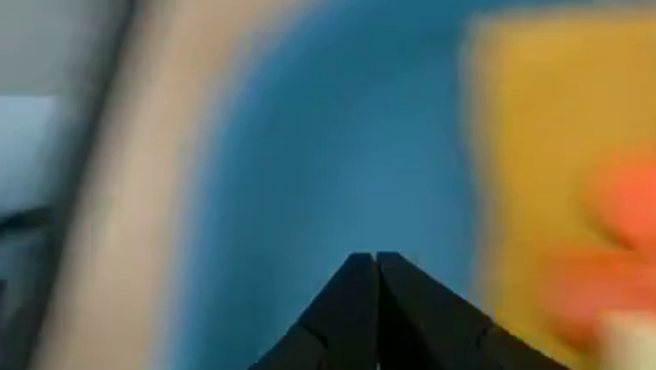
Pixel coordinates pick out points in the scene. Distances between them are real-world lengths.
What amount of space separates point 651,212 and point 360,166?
2.53 inches

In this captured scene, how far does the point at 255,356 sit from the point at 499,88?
8.5 centimetres

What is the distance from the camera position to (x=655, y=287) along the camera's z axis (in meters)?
0.101

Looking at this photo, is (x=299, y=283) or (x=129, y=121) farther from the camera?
(x=129, y=121)

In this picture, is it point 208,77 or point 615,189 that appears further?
point 208,77

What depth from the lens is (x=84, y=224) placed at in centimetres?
15.7

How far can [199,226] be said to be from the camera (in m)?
0.129

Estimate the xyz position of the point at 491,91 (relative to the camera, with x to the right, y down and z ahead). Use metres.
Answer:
(0.037, -0.021, 0.129)

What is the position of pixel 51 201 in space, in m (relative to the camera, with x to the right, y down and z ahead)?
(-0.083, 0.005, 0.166)

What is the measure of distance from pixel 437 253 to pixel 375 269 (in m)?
0.039

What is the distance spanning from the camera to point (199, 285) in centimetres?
12.7

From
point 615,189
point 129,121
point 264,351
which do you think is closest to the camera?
point 615,189

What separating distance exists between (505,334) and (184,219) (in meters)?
0.102

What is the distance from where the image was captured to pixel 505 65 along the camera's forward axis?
13.0 cm

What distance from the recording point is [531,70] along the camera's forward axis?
128 mm

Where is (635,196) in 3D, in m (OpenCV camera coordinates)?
(0.061, 0.002, 0.112)

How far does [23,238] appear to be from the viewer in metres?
0.164

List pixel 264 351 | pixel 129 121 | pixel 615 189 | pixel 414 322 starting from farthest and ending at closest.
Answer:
pixel 129 121 → pixel 264 351 → pixel 615 189 → pixel 414 322

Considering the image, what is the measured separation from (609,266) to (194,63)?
120mm

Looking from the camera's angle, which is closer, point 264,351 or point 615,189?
point 615,189

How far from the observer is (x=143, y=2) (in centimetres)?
17.5

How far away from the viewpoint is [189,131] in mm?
159

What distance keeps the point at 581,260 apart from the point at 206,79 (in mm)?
109
